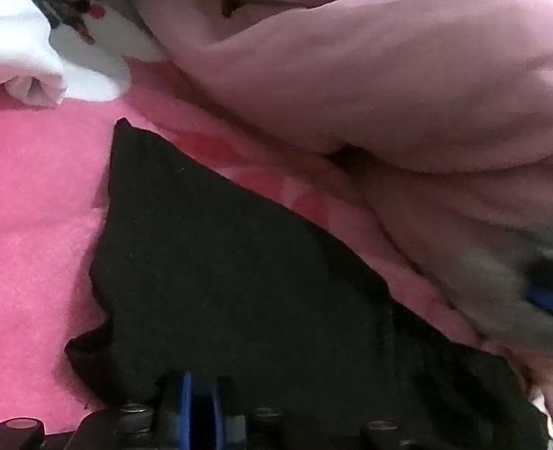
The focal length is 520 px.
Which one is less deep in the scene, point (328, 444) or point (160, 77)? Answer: point (328, 444)
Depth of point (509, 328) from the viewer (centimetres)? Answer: approx. 34.9 cm
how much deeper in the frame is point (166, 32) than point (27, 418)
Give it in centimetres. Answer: approx. 18.8 cm
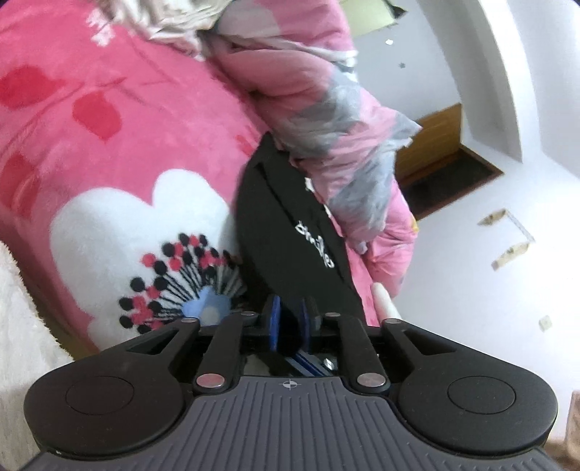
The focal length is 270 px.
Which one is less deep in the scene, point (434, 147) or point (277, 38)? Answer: point (277, 38)
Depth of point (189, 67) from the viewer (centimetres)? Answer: approx. 35.3 cm
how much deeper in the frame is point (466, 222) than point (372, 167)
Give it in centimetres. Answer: approx. 114.8 cm
